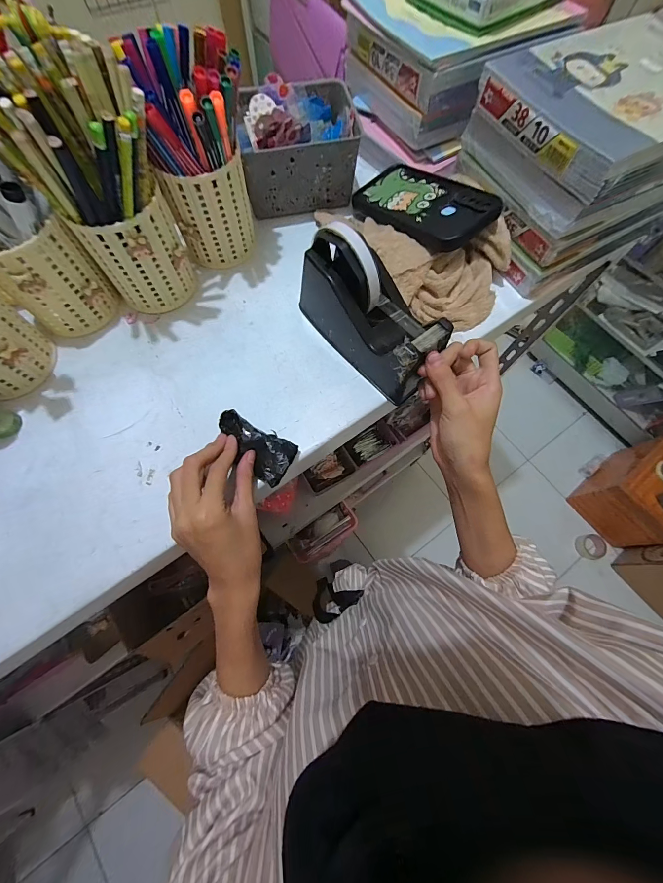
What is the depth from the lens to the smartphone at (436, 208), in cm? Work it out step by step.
Edge pixels: (360, 187), (483, 230)
Physical size across the line of sight: about 14.4 cm
Size in the image = sqrt((483 - 360)^2 + (230 - 187)^2) = 130 px
Focal length: about 340 px
Distance from the camera = focal length * physical size / size in the image = 340 * 14.4 / 130 = 37.7 cm
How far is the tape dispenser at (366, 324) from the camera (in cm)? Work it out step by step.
Edge pixels: (317, 230), (442, 350)
Physical size across the line of sight: about 16.0 cm
Size in the image = sqrt((442 - 317)^2 + (350 - 230)^2) = 173 px
Distance from the camera = focal length * physical size / size in the image = 340 * 16.0 / 173 = 31.4 cm
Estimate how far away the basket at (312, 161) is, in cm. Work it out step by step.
Edge pixels: (297, 84), (297, 215)
Physical size across the line of sight: about 15.4 cm
Size in the image = 215 - 84 = 131 px
Distance from the camera = focal length * physical size / size in the image = 340 * 15.4 / 131 = 40.0 cm
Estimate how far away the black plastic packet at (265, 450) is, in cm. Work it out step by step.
Edge pixels: (218, 420), (292, 463)
Physical size across the line of sight: about 7.6 cm
Size in the image = sqrt((292 - 218)^2 + (463 - 420)^2) = 86 px
Distance from the camera = focal length * physical size / size in the image = 340 * 7.6 / 86 = 30.0 cm
